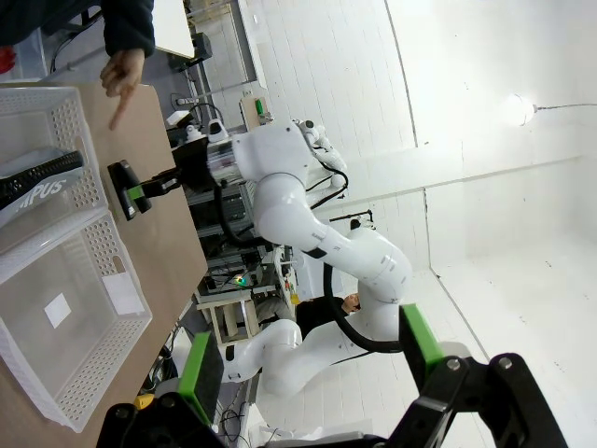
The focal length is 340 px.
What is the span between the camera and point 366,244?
2.013 feet

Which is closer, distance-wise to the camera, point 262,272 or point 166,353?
point 166,353

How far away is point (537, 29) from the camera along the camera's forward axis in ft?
9.150

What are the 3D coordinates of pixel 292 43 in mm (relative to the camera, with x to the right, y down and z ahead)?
(-83, -1986, 3261)

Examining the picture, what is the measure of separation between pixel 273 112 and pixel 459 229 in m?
2.567

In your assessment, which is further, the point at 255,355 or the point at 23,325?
the point at 255,355

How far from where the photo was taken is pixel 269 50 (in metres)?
3.310

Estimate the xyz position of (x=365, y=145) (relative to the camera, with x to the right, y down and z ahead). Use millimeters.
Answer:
(711, -917, 3591)

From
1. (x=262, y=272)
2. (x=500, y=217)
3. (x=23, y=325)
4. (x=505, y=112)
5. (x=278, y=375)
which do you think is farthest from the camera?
(x=500, y=217)

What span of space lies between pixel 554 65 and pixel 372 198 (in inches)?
114.32

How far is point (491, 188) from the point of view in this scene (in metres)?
3.576

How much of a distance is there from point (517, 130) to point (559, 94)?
0.816 m

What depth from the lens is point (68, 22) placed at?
4.069 ft

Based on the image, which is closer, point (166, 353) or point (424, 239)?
point (166, 353)

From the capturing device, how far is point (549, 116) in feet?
10.326

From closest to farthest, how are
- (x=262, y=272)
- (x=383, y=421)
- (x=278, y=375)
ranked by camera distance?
(x=278, y=375), (x=383, y=421), (x=262, y=272)

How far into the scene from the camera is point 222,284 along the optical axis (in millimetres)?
2846

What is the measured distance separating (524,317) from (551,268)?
96.1 centimetres

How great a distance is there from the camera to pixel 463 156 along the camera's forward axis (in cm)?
349.5

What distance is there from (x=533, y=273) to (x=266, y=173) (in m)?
3.682

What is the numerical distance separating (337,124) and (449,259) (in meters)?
2.139

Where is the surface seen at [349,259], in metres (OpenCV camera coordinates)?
(0.088, 0.053, 0.599)

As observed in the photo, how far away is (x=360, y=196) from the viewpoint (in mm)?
3800
